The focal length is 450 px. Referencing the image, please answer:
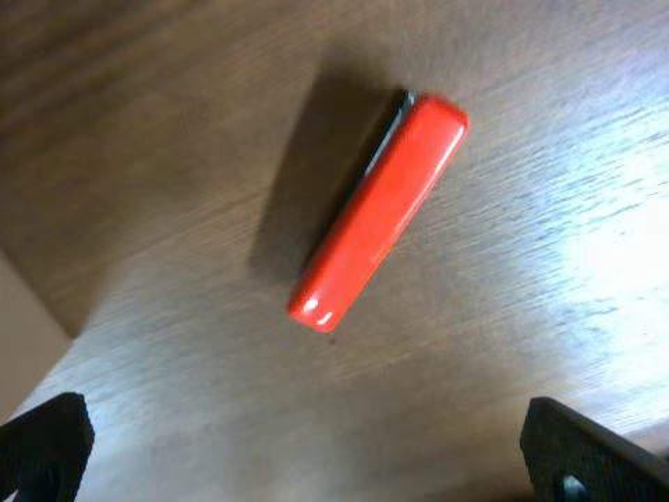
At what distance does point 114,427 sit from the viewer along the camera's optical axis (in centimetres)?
25.3

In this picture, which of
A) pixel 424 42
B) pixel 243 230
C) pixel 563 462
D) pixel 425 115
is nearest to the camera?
pixel 563 462

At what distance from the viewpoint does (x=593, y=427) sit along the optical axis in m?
0.080

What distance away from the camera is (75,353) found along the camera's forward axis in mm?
231

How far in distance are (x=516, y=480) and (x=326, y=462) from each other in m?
0.111

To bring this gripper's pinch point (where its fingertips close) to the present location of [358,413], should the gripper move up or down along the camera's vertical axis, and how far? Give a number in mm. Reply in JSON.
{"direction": "down", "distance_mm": 54}

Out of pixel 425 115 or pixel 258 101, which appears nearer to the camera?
pixel 425 115

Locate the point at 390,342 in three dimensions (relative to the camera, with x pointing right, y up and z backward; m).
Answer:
(0.028, -0.046, -0.229)

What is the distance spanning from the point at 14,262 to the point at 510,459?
0.284m

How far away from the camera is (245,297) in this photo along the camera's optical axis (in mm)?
218

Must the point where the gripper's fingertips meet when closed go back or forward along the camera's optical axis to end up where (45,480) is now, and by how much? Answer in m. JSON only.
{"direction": "back", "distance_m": 0.017}

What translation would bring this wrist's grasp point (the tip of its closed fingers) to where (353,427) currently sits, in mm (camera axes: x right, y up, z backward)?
(16, -63, -158)

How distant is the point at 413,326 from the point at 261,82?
13.3 cm

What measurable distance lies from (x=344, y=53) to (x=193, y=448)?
0.745 ft

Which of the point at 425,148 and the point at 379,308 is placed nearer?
the point at 425,148

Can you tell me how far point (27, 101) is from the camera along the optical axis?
0.178m

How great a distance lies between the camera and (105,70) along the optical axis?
0.571 feet

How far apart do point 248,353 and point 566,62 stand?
0.624ft

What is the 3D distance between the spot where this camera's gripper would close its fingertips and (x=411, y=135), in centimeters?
9.6

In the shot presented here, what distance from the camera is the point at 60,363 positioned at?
0.233m

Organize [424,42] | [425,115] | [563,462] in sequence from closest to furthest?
[563,462] < [425,115] < [424,42]

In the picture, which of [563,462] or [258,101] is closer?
[563,462]

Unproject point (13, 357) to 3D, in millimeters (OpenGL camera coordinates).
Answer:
(-141, -47, -189)

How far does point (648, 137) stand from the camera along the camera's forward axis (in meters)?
0.188

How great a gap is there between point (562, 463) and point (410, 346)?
146mm

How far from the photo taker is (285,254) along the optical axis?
8.20 inches

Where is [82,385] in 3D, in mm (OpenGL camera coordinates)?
(-139, -74, -240)
